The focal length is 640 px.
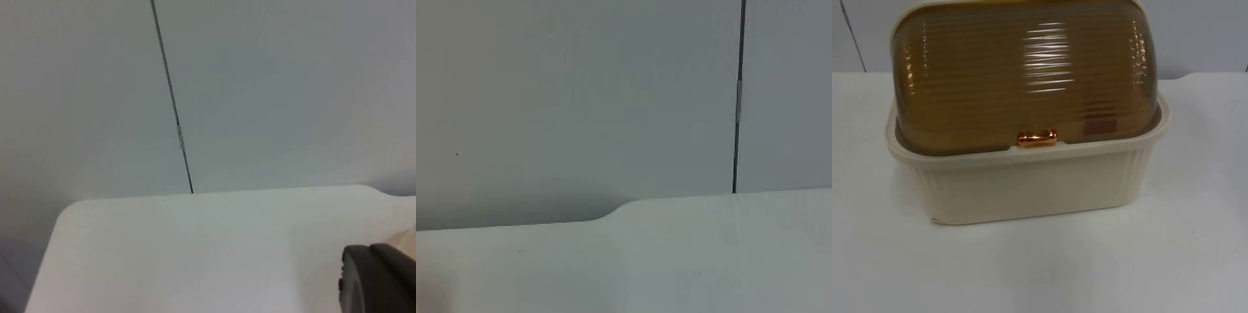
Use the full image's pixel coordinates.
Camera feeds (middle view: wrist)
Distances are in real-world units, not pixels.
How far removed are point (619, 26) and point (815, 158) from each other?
248 millimetres

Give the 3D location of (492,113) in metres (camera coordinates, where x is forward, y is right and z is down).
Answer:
(0.623, -0.126, -0.042)

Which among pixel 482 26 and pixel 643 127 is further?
pixel 643 127

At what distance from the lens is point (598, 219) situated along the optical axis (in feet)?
2.26

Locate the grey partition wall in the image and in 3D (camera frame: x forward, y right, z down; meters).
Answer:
(531,63), at (0.588, -0.083, -0.083)

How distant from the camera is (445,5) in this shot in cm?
55.0

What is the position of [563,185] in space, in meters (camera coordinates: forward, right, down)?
(0.688, -0.065, 0.030)

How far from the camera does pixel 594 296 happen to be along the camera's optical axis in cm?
60.3

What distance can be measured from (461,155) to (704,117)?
9.81 inches

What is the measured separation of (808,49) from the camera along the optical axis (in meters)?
0.58

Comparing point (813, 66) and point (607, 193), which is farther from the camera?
point (607, 193)

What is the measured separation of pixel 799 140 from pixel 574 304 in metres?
0.27

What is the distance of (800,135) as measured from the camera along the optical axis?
2.110ft

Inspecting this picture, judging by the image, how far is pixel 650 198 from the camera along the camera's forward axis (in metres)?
0.70

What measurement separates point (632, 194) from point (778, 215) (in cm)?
15.4

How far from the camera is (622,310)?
58.6cm

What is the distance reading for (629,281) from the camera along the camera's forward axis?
614 mm
